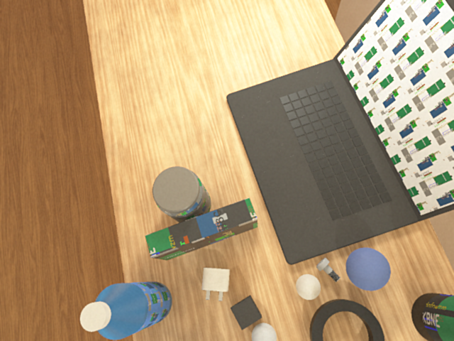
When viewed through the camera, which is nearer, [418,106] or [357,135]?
[418,106]

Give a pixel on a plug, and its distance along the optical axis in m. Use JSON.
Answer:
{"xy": [216, 281], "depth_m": 0.542}

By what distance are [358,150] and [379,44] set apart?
19.0cm

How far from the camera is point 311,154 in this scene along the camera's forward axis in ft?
1.995

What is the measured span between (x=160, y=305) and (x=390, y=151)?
0.475 metres

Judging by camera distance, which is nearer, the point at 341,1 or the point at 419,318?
the point at 419,318

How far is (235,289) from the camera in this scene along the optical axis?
0.559 metres

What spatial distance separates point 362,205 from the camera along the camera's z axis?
569 mm

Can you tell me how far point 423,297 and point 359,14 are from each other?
104.3 cm

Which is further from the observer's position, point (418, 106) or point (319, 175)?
point (319, 175)

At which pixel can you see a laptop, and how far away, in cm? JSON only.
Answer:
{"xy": [357, 133], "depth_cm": 61.2}

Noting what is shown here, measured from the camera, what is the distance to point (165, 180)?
50.4 cm

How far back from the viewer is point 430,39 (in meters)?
0.486

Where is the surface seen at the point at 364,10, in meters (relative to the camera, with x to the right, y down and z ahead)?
(0.490, -0.571, 1.145)

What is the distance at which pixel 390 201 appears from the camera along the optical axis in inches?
22.36

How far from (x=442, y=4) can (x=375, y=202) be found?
0.318m

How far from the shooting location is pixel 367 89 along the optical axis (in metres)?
0.604

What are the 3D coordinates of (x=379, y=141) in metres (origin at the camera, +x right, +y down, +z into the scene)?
(0.285, -0.054, 0.599)

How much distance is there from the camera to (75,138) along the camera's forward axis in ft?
4.582
